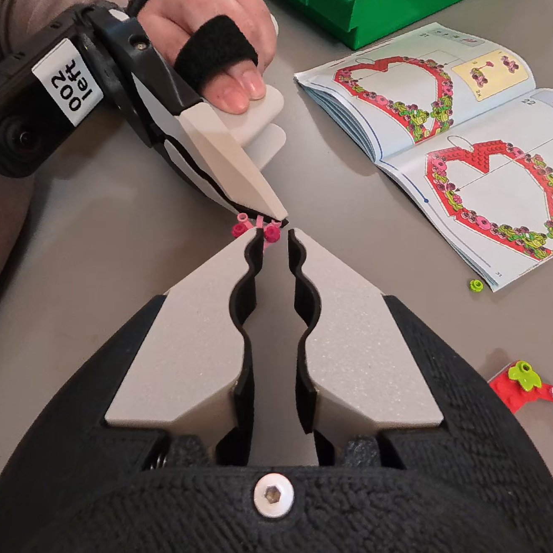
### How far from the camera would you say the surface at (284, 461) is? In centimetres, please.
Roughly 17.8 centimetres from the viewpoint.

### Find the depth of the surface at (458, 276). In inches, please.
Looks like 8.6 inches.

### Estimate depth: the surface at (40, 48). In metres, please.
0.181 metres or so.

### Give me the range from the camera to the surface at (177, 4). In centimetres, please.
The depth is 16.0 centimetres.

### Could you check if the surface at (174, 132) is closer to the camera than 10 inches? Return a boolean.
True

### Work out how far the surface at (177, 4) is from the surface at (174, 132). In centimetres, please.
~6.3 centimetres

